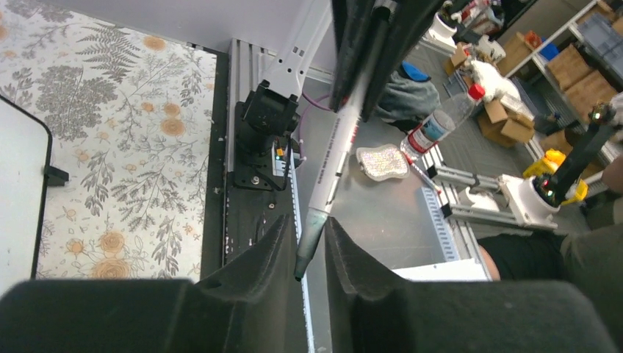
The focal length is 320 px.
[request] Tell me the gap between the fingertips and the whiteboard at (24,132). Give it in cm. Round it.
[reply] about 42 cm
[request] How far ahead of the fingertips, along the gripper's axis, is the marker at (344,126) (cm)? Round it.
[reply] about 2 cm
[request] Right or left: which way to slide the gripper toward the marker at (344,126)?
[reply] right
